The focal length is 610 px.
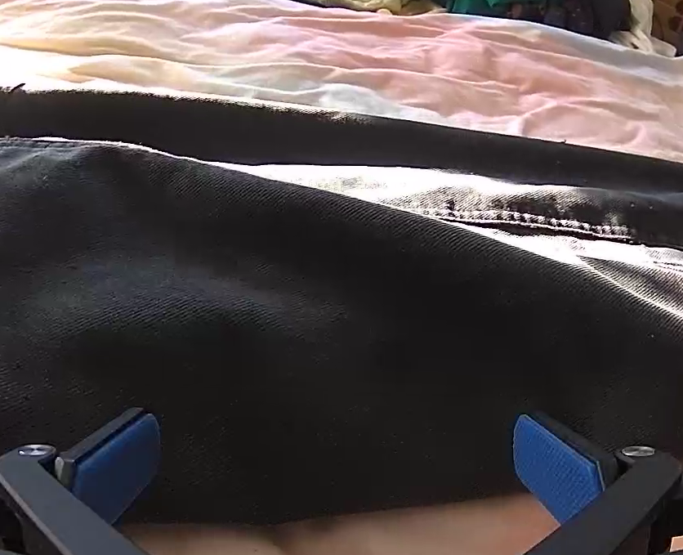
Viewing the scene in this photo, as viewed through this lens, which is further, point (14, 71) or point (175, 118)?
point (14, 71)

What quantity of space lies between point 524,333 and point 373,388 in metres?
0.056

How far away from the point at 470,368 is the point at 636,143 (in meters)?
0.401

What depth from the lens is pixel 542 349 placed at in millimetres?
201

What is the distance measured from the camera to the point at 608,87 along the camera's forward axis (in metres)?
0.593

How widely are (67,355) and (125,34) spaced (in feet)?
1.404

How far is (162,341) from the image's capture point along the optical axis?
0.178 m

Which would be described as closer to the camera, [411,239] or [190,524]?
[190,524]

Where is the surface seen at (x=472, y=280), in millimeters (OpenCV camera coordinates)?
(44, 1, 204)

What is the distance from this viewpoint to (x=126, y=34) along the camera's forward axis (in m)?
0.502

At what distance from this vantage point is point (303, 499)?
18.0cm

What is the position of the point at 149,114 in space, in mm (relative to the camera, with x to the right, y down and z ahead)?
(-115, -97, 346)

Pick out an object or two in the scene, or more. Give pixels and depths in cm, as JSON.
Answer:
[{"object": "bed", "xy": [332, 52], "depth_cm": 53.0}]

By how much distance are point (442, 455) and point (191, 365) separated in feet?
0.276

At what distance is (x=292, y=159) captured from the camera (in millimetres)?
363

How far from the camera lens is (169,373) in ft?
0.574

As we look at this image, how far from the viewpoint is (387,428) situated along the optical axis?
7.39 inches

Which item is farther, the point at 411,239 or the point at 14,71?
the point at 14,71
